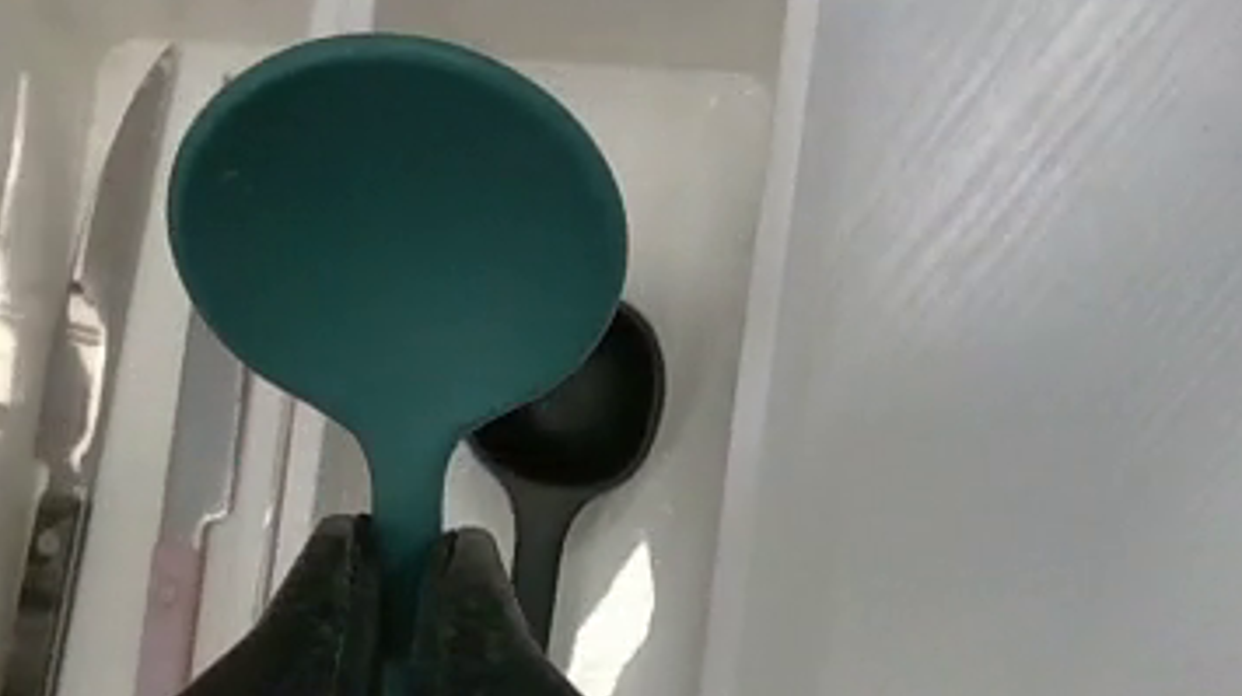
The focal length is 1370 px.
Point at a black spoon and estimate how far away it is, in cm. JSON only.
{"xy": [579, 442], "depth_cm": 30.6}
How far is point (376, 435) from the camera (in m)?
0.136
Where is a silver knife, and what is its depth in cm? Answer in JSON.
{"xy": [103, 267], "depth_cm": 36.0}
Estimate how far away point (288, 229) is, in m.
0.129
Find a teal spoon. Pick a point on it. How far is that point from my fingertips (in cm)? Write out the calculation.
Where the fingertips would meet: pixel (414, 543), depth ≈ 14.9 cm
Teal spoon: pixel (400, 232), depth ≈ 12.9 cm
Ahead = object depth − fingertip depth = 12.9 − 14.9 = -2.0 cm
Right of the fingertips ≈ 0.0 cm
Down from the fingertips ≈ -3.1 cm
Total distance = √(ahead² + right² + down²) = √((-2.0)² + 0.0² + (-3.1)²) = 3.7 cm
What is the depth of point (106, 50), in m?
0.364
